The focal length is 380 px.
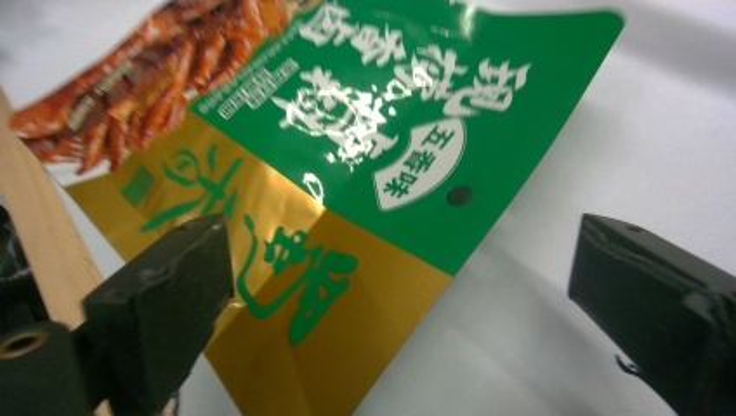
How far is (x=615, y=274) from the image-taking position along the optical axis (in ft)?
0.243

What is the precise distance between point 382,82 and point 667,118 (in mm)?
106

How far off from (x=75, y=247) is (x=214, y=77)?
0.309ft

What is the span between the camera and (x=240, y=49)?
17.8 centimetres

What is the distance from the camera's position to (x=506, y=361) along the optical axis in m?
0.108

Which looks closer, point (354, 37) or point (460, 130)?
point (460, 130)

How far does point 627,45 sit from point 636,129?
0.045 meters

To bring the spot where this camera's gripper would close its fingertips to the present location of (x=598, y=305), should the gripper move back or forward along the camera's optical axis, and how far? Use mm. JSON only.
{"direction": "back", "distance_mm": 31}

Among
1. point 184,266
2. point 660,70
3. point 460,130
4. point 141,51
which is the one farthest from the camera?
point 141,51

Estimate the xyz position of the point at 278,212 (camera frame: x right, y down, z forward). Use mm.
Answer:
(-31, 2, 134)

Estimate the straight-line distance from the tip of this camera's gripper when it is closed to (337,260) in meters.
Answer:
0.021

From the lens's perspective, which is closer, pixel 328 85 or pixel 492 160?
pixel 492 160

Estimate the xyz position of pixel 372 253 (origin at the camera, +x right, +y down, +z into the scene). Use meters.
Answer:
(0.002, 0.014, 0.111)

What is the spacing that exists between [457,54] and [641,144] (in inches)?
2.92

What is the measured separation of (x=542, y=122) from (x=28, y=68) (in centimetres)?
29.3

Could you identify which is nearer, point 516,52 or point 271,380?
point 271,380

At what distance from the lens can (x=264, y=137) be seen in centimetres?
14.9

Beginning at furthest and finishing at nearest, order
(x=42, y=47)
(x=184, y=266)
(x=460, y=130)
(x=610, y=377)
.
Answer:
(x=42, y=47), (x=460, y=130), (x=610, y=377), (x=184, y=266)

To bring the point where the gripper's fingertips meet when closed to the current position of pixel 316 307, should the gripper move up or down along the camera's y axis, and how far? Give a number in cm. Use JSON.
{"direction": "down", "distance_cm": 2.3}

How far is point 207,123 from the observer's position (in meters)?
0.161

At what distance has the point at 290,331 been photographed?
4.29 inches

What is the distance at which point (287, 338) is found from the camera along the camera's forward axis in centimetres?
10.8

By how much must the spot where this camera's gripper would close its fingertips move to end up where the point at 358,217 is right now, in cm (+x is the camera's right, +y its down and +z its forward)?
(-1.2, -0.3, 0.9)

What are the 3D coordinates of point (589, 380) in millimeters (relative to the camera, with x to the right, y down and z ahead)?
(61, 47, 103)

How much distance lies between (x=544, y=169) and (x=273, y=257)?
101 mm

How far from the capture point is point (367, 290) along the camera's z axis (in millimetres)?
105

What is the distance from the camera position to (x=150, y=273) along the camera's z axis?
0.066 metres
